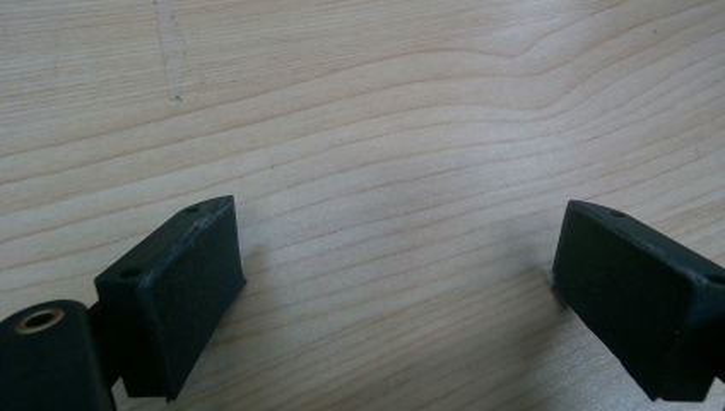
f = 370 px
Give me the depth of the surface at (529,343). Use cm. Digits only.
9.3
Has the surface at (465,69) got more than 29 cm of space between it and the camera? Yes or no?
No
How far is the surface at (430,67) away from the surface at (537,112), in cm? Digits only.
4.0
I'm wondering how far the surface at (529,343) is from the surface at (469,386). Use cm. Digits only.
1.9
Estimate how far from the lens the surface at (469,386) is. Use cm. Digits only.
8.9
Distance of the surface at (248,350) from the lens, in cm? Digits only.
9.2
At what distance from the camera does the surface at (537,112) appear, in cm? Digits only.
12.5
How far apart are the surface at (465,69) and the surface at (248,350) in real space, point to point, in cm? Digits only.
11.5
